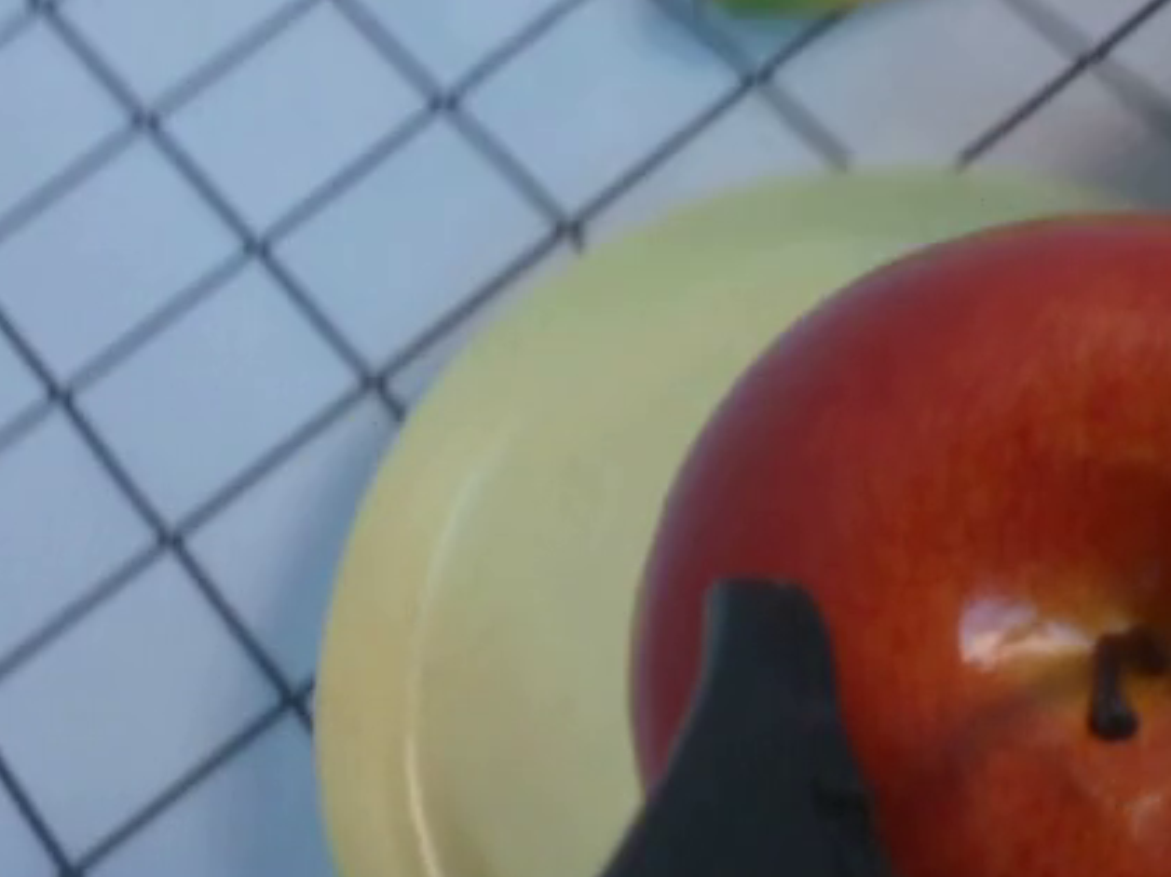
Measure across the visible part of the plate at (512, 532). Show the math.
Real size: about 14.9 cm
Edge pixels: (336, 867), (865, 171)
Apparent size = sqrt((865 - 336)^2 + (867 - 171)^2) = 874 px
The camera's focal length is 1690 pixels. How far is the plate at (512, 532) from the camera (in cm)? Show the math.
Distance from the camera = focal length * real size / apparent size = 1690 * 14.9 / 874 = 28.8 cm
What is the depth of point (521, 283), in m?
0.32
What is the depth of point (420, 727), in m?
0.29
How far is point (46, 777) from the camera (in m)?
0.30
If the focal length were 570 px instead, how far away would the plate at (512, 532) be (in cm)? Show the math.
Distance from the camera = focal length * real size / apparent size = 570 * 14.9 / 874 = 9.7 cm
